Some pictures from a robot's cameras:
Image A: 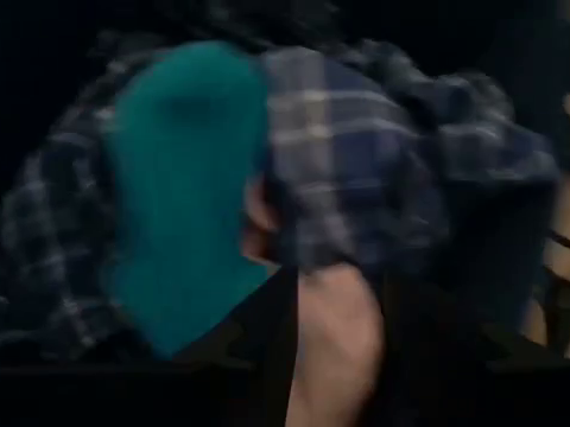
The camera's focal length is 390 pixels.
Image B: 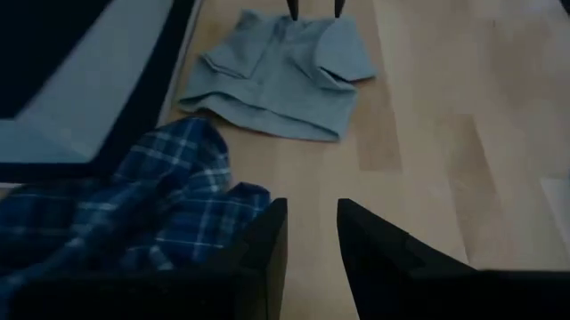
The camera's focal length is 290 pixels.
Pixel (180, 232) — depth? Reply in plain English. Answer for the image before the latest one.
15.8 cm from the camera.
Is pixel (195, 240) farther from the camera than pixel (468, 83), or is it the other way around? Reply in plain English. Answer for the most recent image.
Pixel (468, 83) lies farther out.
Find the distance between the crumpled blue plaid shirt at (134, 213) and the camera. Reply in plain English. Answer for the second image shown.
About 21.3 cm from the camera.
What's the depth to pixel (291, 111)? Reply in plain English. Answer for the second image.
Around 32.2 cm.
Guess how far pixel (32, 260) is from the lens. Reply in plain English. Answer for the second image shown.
Roughly 21.2 cm.
